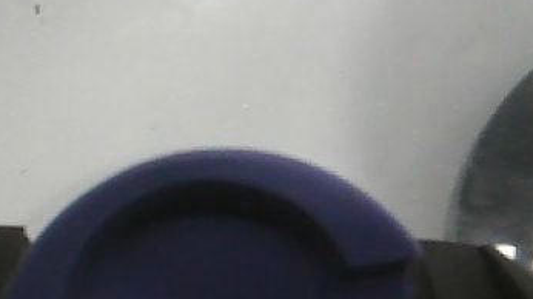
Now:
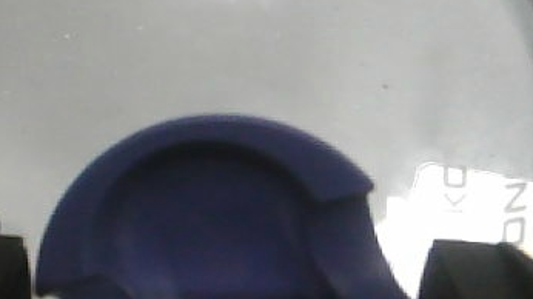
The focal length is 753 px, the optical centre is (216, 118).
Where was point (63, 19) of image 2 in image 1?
out of view
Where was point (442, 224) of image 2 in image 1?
hidden
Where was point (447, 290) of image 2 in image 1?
on the gripper
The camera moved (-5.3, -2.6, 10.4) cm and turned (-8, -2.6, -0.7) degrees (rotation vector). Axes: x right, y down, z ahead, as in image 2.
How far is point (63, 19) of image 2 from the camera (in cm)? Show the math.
Same point in image 1: out of view, so can't triangulate
Estimated depth: about 17.1 cm
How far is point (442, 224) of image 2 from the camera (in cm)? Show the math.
Same point in image 1: hidden, so can't triangulate
Estimated depth: about 18.2 cm
